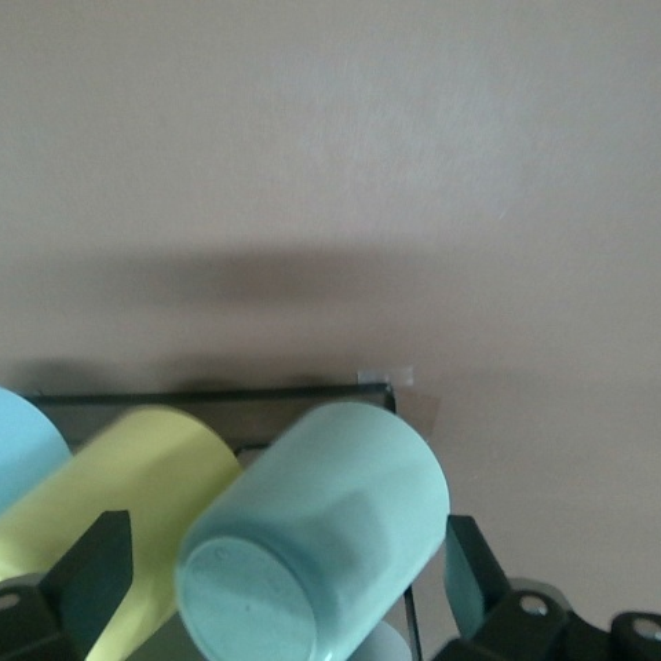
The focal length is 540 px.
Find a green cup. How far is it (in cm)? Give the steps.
Location: (313, 529)
Endpoints: (240, 475), (382, 617)
Apparent size = √((382 - 240)² + (617 - 475)²) = 201 px
Physical size ≈ 6.3 cm
Depth = focal length · physical size / apparent size = 540 · 6.3 / 201 = 16.9 cm
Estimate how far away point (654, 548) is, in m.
0.32
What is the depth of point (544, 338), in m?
0.29
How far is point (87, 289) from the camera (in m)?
0.29
